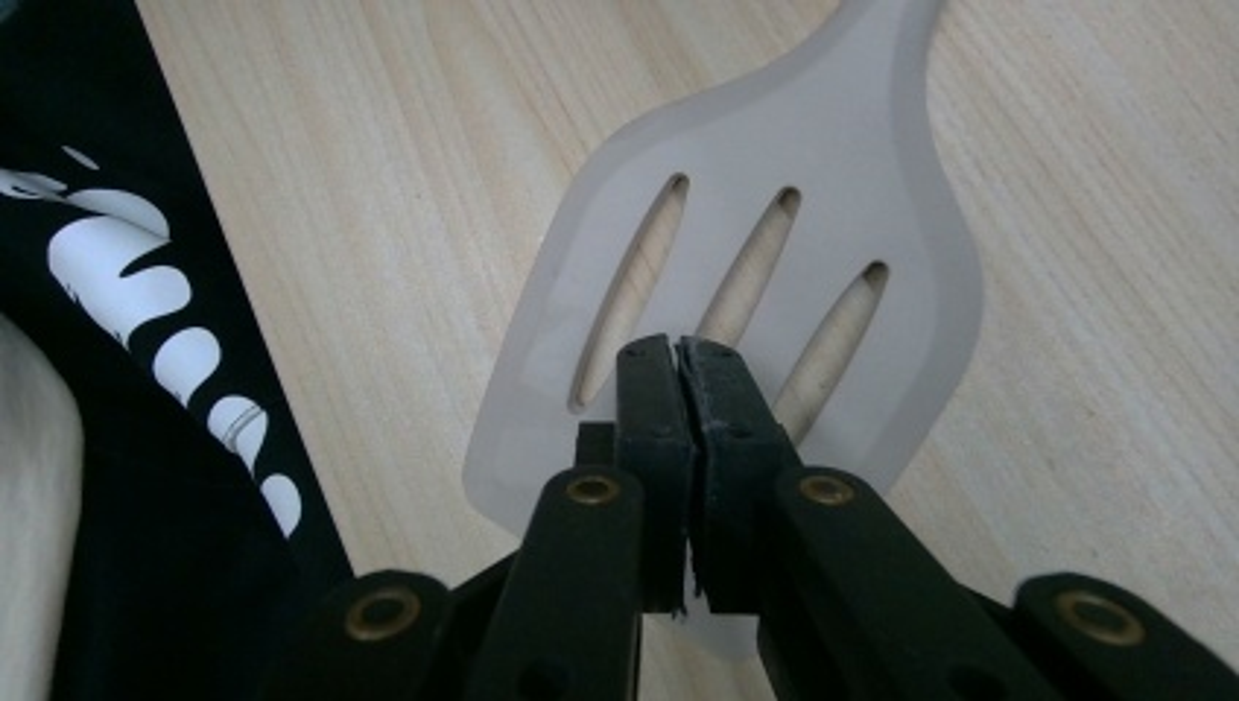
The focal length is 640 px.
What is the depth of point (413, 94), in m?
0.136
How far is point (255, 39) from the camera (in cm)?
14.6
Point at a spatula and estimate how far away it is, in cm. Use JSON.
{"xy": [758, 232], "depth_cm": 11.8}
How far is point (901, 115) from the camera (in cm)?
11.6
